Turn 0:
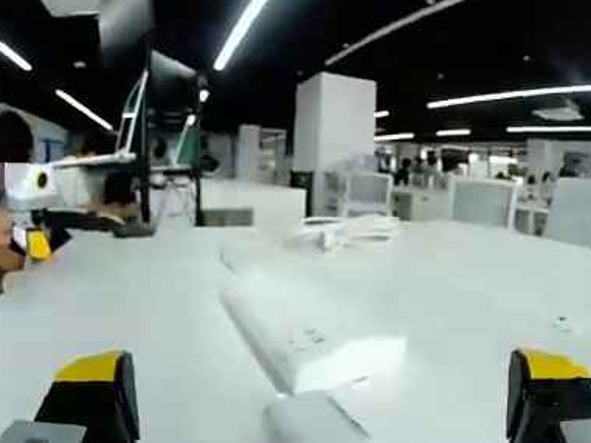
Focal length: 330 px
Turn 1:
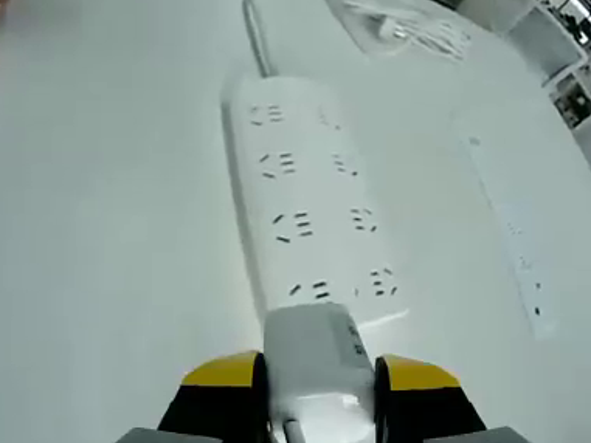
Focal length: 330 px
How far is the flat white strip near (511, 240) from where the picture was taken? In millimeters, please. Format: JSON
{"result_mm": 315}

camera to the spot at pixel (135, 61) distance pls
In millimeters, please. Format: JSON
{"result_mm": 249}

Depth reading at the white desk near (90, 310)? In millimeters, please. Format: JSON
{"result_mm": 163}

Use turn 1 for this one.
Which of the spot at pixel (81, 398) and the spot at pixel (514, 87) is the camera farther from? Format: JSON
{"result": "spot at pixel (514, 87)"}

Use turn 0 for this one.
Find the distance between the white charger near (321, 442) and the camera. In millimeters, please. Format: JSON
{"result_mm": 110}

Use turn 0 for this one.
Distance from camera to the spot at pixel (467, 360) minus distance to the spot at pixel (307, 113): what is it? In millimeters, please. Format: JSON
{"result_mm": -4592}

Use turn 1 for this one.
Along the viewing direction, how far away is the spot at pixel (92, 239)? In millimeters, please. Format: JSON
{"result_mm": 180}

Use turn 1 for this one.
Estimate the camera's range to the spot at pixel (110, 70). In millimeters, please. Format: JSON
{"result_mm": 236}

